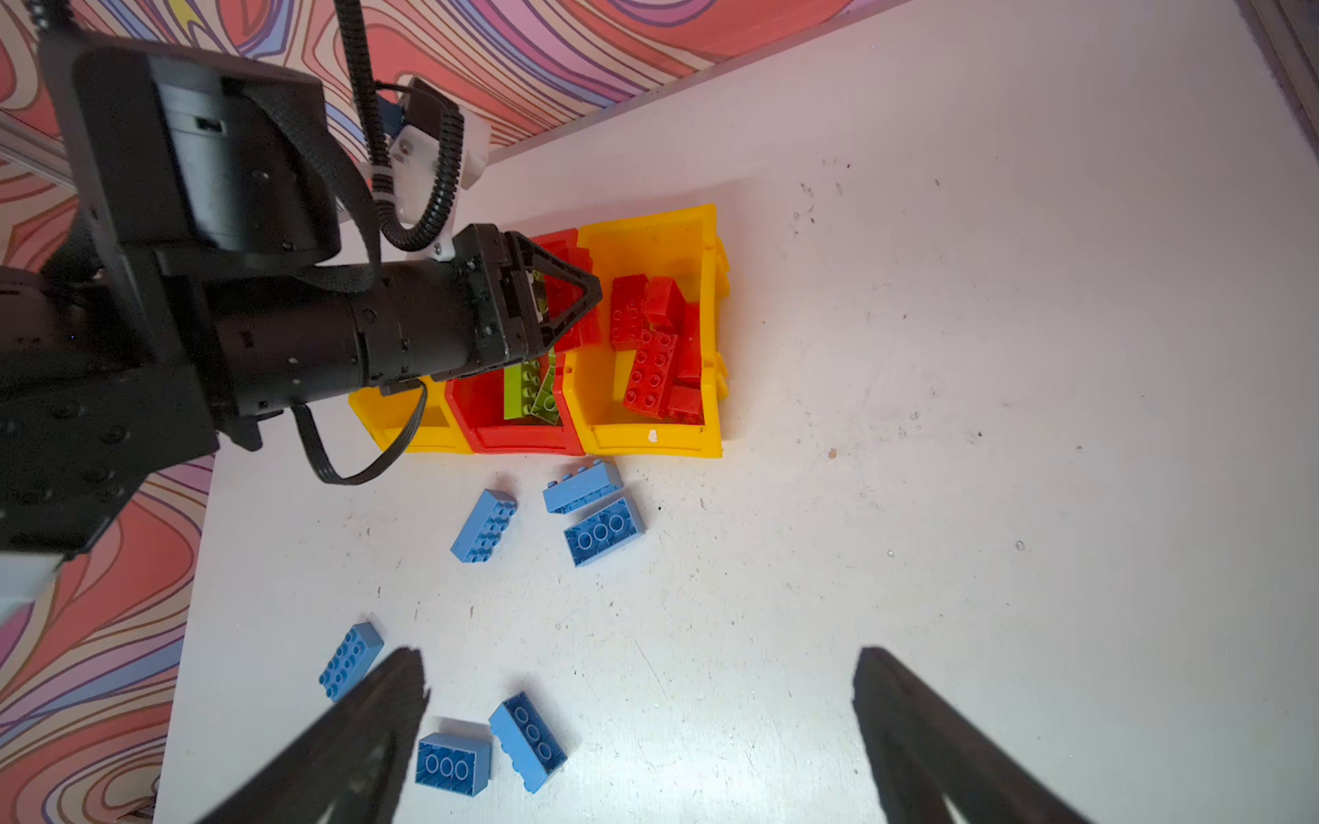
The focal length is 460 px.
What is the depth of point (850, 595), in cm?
33.6
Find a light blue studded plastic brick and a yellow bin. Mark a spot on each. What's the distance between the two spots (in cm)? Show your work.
Light blue studded plastic brick: pixel (598, 482), depth ≈ 39.3 cm
Yellow bin: pixel (670, 244), depth ≈ 39.7 cm
Difference in the image plane ≈ 20.0 cm
Depth difference = 39.7 − 39.3 = 0.4 cm
Total distance = √(difference in the image plane² + depth difference²) = √(20.0² + 0.4²) = 20.0 cm
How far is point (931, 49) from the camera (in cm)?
40.6
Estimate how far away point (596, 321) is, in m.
0.405
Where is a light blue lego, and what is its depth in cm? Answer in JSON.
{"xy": [364, 642], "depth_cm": 46.2}
